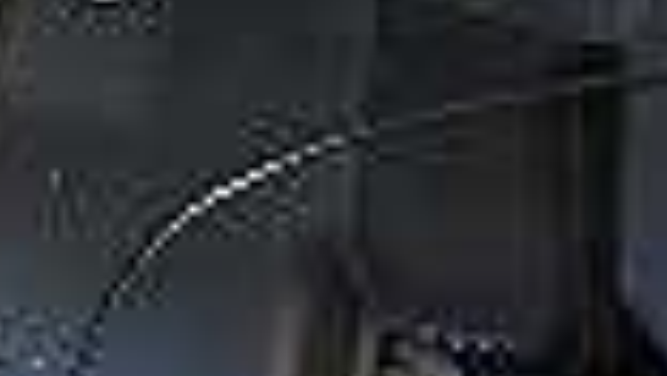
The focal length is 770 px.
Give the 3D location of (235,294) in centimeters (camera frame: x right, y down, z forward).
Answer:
(-5.4, 5.9, 41.8)

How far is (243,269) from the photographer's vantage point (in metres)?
0.42

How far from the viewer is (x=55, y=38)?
1.320 ft

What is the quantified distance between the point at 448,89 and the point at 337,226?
0.518ft

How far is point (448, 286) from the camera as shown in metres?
0.51

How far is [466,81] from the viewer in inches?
22.42

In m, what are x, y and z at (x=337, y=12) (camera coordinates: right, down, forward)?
(0.000, -0.107, 0.488)

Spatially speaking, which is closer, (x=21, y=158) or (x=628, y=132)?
(x=21, y=158)

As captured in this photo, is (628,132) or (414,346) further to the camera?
(628,132)

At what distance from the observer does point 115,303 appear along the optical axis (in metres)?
0.39

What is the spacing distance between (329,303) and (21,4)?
0.762 ft

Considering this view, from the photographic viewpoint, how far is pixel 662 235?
22.18 inches

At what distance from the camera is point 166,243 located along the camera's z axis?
1.335 feet

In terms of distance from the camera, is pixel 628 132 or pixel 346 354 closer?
pixel 346 354

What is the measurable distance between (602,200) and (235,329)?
0.942 ft

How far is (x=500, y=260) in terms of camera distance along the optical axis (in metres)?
0.54

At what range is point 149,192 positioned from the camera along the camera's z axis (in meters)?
0.41

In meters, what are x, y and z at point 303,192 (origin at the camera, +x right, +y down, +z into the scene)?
(-0.018, 0.003, 0.450)

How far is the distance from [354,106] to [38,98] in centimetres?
18.8

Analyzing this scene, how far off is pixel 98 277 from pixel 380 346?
153 mm

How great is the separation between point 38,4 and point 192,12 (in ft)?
0.29
